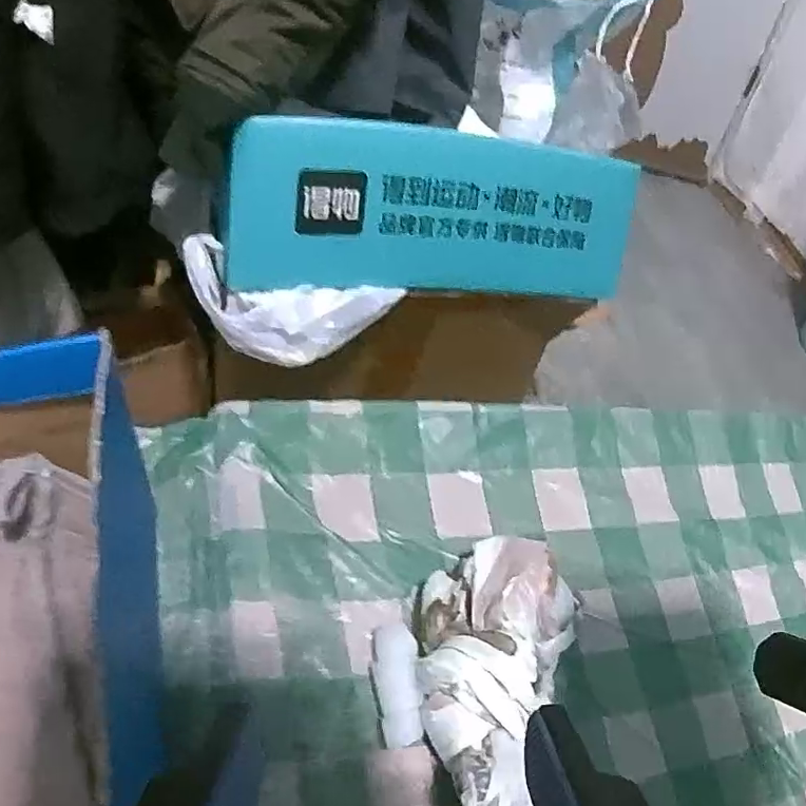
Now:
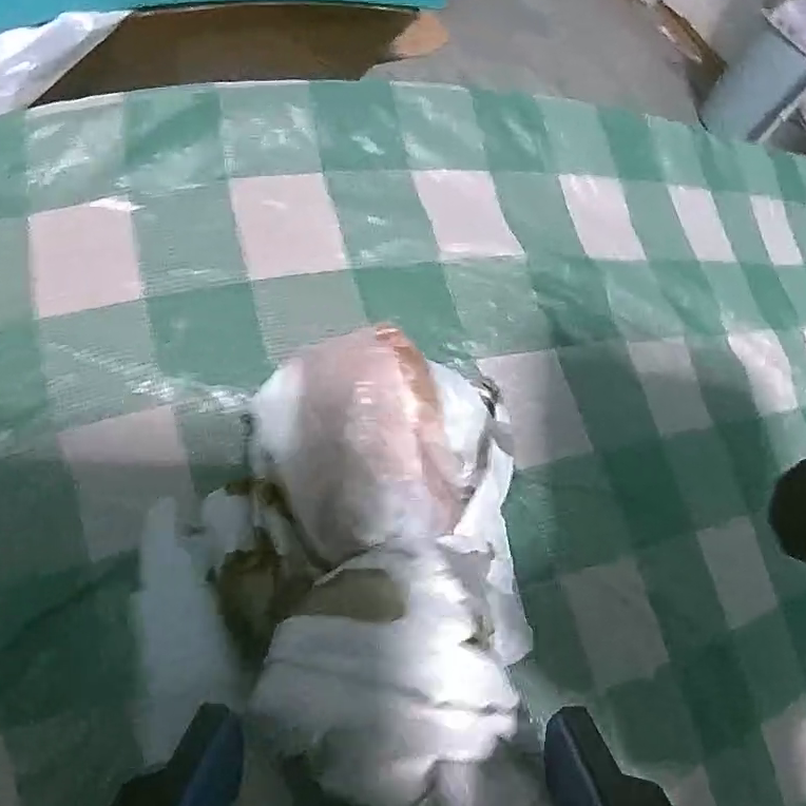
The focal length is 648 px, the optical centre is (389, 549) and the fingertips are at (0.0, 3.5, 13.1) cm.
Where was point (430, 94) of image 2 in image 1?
[630, 415]
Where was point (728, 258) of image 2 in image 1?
[797, 509]
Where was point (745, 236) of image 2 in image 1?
out of view
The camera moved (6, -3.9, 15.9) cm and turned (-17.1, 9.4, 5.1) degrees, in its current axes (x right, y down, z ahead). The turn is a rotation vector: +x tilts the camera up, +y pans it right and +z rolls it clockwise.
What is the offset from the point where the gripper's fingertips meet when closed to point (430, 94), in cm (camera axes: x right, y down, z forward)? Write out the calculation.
Same point in image 1: (630, 415)
Lens distortion: too large to triangulate
Depth by eye ≈ 18.5 cm
Right of the camera ≈ 1.4 cm
Down from the camera ≈ -15.9 cm
Offset = (right, down, depth) - fingertips = (1.4, -15.9, 18.5) - (0.0, 3.5, 13.1) = (1.4, -19.4, 5.4) cm
Would the fingertips close on that exact spot? no
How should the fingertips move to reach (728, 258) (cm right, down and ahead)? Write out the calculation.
Same point in image 1: (797, 509)
Lens distortion: too large to triangulate
Depth by eye ≈ 23.3 cm
Right of the camera ≈ 14.7 cm
Down from the camera ≈ -12.6 cm
Offset = (right, down, depth) - fingertips = (14.7, -12.6, 23.3) - (0.0, 3.5, 13.1) = (14.7, -16.1, 10.2) cm
Would the fingertips close on that exact spot? no
